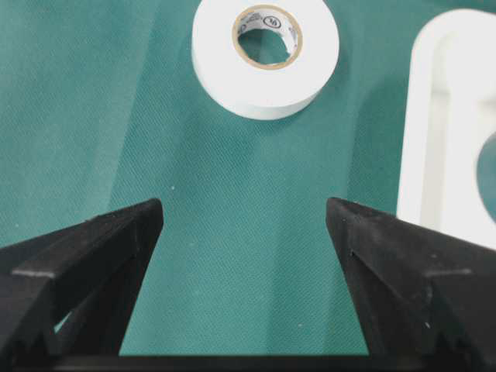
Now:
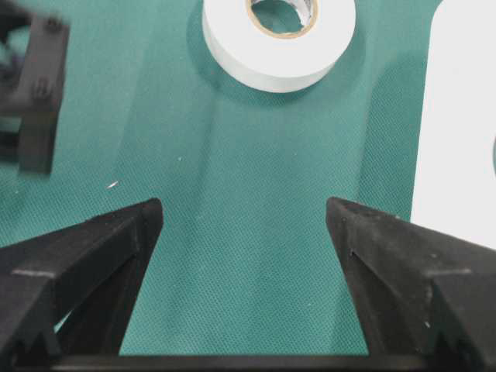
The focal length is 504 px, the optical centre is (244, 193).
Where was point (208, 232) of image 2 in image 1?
[203, 257]
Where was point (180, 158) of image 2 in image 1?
[174, 186]
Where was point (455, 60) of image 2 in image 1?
[437, 82]
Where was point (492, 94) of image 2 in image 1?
[474, 113]
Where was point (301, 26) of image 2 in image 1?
[288, 55]
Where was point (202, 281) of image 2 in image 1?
[198, 305]
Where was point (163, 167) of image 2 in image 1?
[158, 196]
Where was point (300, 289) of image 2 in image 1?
[292, 309]
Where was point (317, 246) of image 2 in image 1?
[308, 267]
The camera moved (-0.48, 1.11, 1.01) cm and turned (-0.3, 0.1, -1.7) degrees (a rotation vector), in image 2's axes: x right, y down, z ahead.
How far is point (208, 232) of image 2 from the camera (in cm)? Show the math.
In image 1: (203, 257)
Lens distortion: small
Without the rotation = (203, 257) rotated by (0.3, -0.1, 1.7) degrees = (200, 253)
Disparity in y = 253 - 232 = 21 px
Pixels from centre = 253 - 193 = 60 px
Depth = (focal length * move down - pixels from centre * move ahead) / disparity = (504 * 1.11 - 60 * 1.01) / 21 = (559.44 - 60.6) / 21 = 498.84 / 21 = 23.8 cm
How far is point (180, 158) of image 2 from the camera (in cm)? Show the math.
In image 1: (174, 186)
Lens distortion: small
Without the rotation = (174, 186) rotated by (0.3, -0.1, 1.7) degrees = (173, 181)
Disparity in y = 181 - 158 = 23 px
Pixels from centre = 181 - 193 = -12 px
Depth = (focal length * move down - pixels from centre * move ahead) / disparity = (504 * 1.11 - (-12) * 1.01) / 23 = (559.44 - (-12.12)) / 23 = 571.56 / 23 = 24.9 cm
